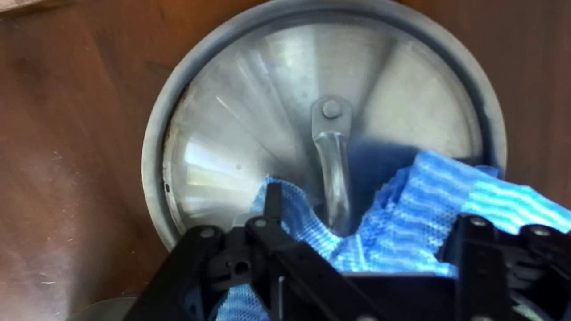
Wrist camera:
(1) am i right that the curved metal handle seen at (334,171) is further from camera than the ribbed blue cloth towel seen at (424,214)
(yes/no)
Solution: yes
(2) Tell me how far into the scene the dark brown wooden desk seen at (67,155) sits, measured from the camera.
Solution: I'd estimate 18.0 centimetres.
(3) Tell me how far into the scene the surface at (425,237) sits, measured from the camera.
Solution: The surface at (425,237) sits about 14.0 centimetres away.
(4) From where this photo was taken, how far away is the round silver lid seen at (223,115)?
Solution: Looks like 17.0 centimetres.
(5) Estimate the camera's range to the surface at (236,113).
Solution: Looks like 16.9 centimetres.
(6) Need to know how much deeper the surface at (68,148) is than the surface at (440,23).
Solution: Depth difference is 2.6 centimetres.
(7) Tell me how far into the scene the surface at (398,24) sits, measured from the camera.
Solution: It's about 15.0 centimetres away.
